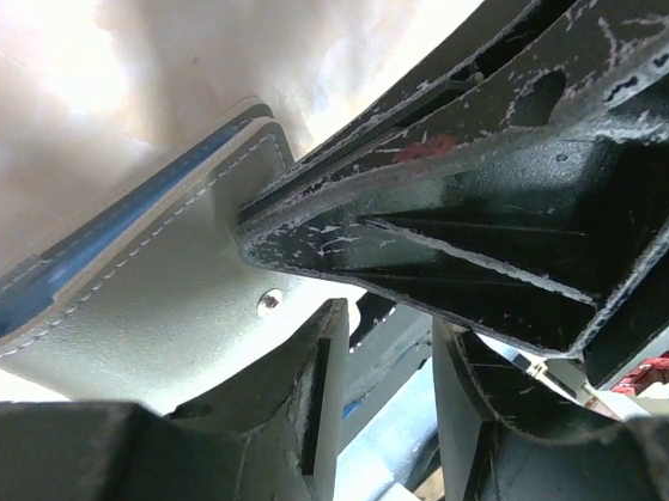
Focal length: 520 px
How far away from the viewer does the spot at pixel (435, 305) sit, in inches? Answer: Maybe 4.6 inches.
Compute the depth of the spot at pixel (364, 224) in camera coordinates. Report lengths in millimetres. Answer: I'd estimate 105 millimetres.
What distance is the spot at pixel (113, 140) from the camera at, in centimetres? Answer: The camera is 10.6 centimetres from the spot at pixel (113, 140).
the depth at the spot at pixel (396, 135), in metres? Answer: Close to 0.091 metres.
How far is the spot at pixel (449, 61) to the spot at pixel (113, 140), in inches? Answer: They're about 2.6 inches apart.
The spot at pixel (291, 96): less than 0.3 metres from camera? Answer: Yes
